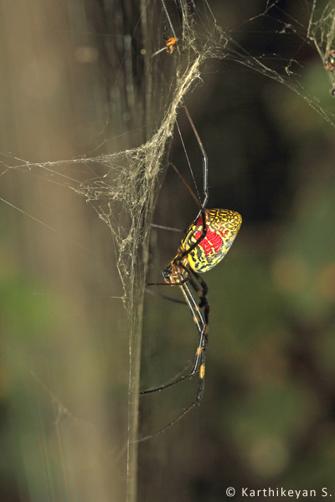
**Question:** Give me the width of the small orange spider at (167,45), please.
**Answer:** 0.5 cm.

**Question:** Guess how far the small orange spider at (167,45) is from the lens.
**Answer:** 11.1 cm.

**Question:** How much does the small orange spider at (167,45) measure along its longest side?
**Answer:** 1.1 cm.

